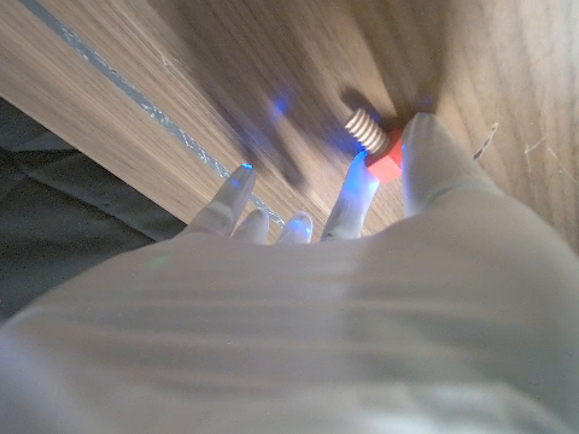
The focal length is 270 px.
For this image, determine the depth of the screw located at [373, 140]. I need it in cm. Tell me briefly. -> 13.1 cm or so.
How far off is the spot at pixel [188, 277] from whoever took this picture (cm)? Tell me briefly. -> Roughly 6.9 cm.
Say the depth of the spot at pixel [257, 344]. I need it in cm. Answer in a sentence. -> I'd estimate 5.7 cm.
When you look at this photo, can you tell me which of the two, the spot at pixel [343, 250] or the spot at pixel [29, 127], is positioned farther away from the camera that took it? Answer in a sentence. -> The spot at pixel [29, 127] is the more distant one.
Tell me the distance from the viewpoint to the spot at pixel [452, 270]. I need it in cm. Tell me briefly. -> Looks like 5.9 cm.
